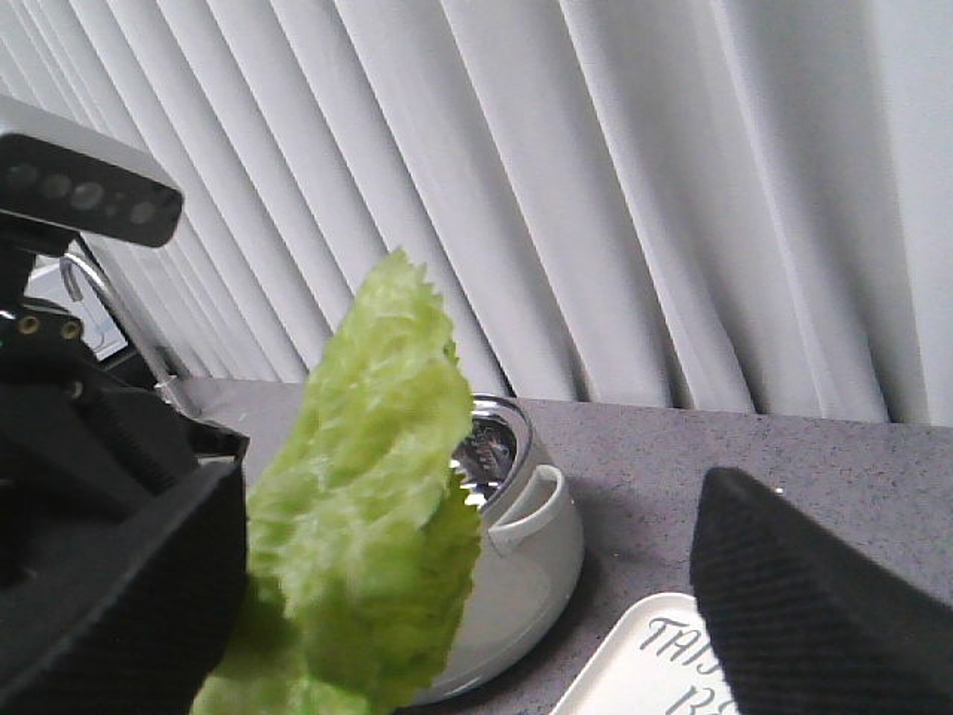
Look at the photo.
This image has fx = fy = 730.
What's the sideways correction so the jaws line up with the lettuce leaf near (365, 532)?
2.0 centimetres to the left, roughly.

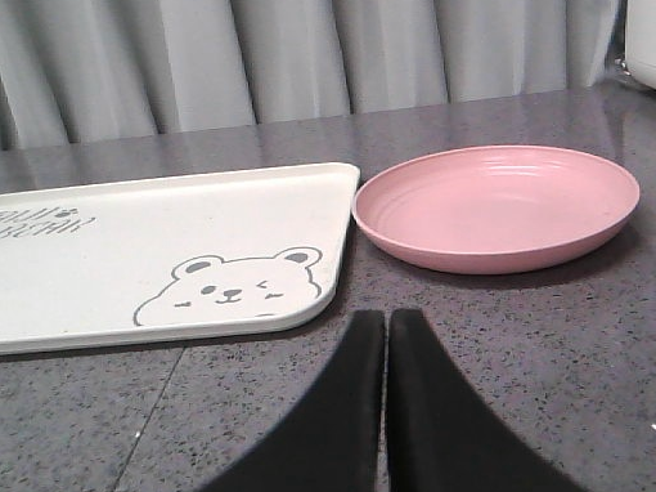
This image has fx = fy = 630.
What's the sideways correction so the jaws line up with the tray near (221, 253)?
11.8 centimetres to the left, roughly.

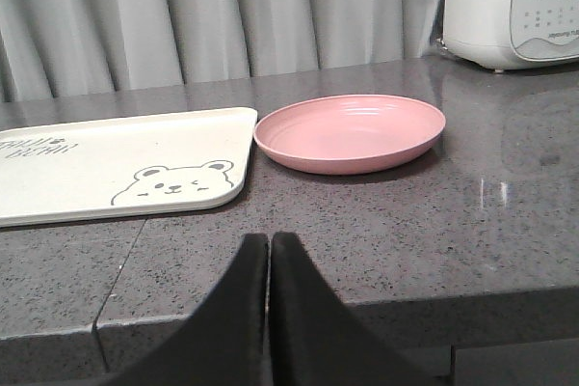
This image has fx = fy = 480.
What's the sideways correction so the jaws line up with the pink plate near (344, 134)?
8.7 centimetres to the right, roughly.

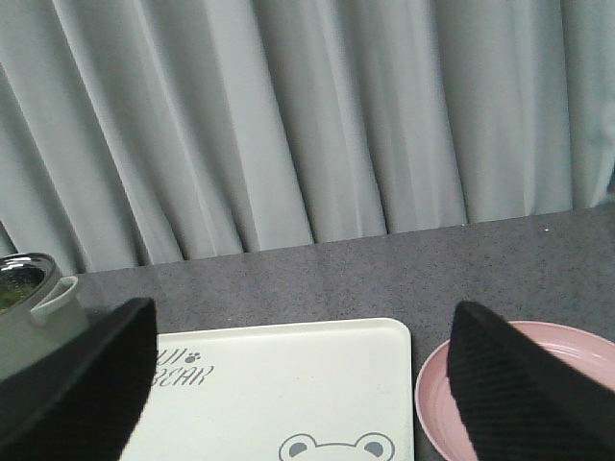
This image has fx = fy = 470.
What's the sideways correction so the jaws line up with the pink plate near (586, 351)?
26.3 centimetres to the right, roughly.

